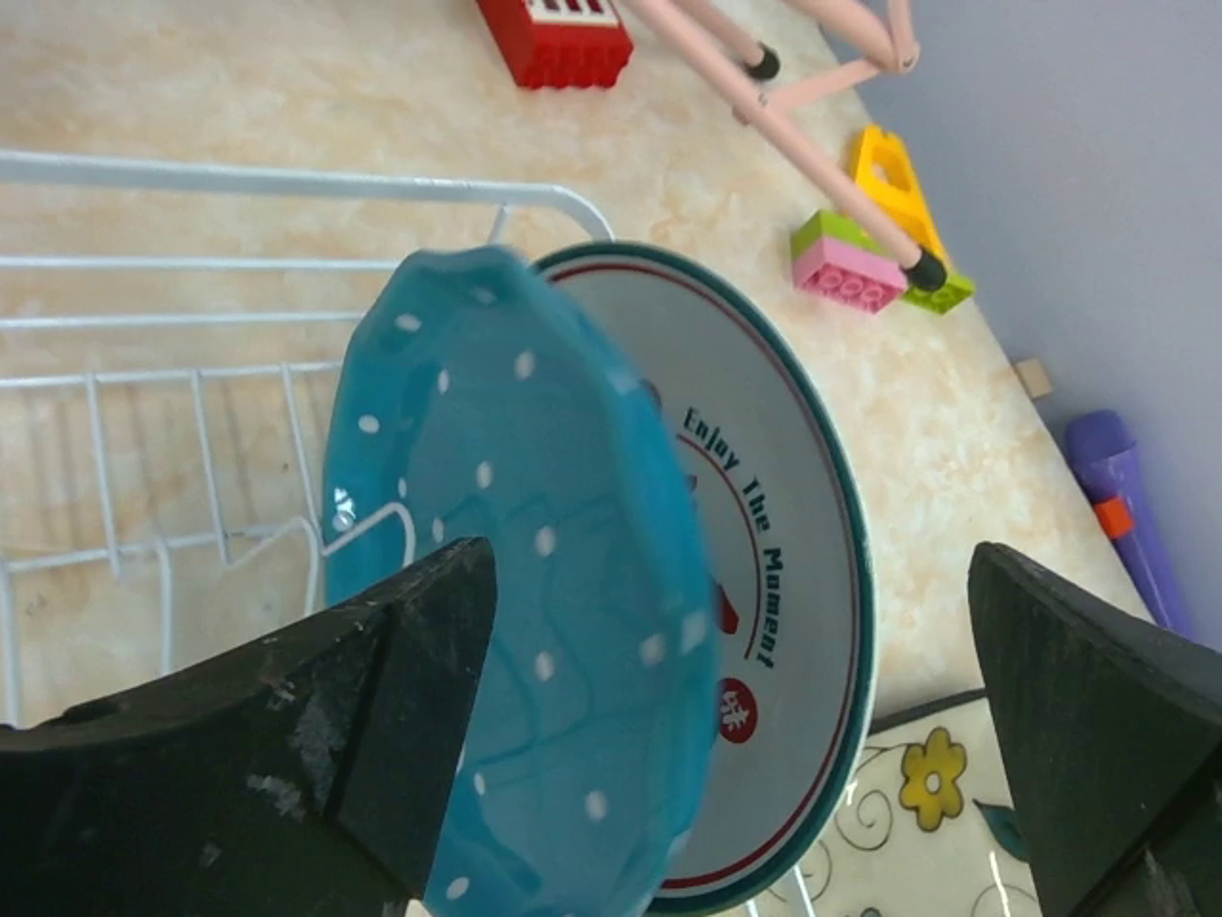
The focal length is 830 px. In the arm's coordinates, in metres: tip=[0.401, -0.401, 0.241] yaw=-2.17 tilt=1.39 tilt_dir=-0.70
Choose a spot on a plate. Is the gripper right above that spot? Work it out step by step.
Plate: at (760, 449)
Spot straight below the gripper: (436, 741)
Error right in the image ≈ 0.034 m
Error up in the image ≈ 0.053 m
Image right, in the arm's axes = (cos(yaw), sin(yaw)) = (cos(-2.17), sin(-2.17)) = (-0.564, -0.826)
Image up, in the arm's axes = (-sin(yaw), cos(yaw)) = (0.826, -0.564)
Move = error right × image right + error up × image up = 0.034 × (-0.564, -0.826) + 0.053 × (0.826, -0.564) = (0.025, -0.058) m
New position = tip + move = (0.401, -0.401) + (0.025, -0.058) = (0.426, -0.459) m
Distance to move = √(0.025² + (-0.058)²) = 0.063 m
Lined up (within 0.02 m)? 0.063 ≥ 0.02, so no
